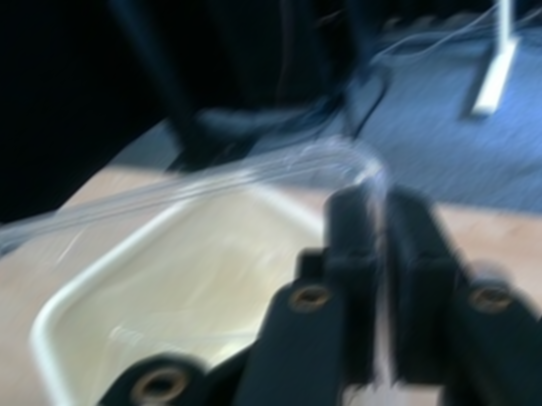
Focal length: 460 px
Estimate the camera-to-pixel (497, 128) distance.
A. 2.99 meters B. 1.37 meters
B
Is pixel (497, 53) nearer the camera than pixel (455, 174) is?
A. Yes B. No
B
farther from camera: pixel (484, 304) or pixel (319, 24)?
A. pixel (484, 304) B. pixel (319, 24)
B
